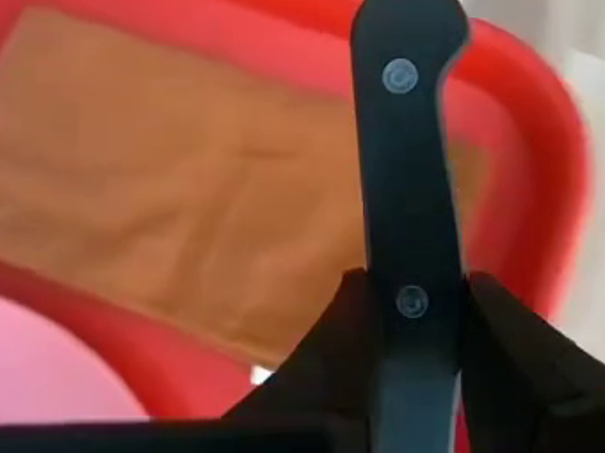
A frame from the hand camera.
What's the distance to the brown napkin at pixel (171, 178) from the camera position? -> 26.3 cm from the camera.
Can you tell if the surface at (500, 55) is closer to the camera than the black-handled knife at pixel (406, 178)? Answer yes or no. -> no
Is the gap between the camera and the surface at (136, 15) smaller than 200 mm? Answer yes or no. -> no
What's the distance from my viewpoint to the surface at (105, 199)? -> I'd say 26.5 cm.
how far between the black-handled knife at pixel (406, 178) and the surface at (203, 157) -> I'd say 17.7 cm.
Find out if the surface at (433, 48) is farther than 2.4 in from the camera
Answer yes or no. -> yes
